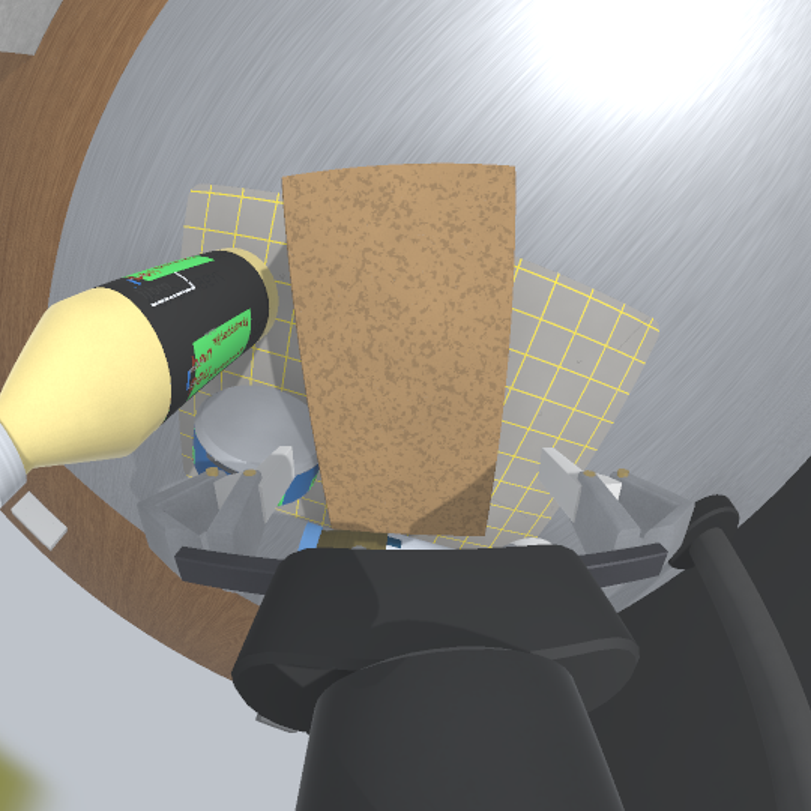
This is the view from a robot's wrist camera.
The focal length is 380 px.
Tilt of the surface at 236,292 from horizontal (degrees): 90°
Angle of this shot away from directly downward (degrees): 29°
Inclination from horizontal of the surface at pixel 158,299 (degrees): 90°
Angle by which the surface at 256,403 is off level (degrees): 90°
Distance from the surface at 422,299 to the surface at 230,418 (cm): 13 cm
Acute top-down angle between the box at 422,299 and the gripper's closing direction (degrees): 88°
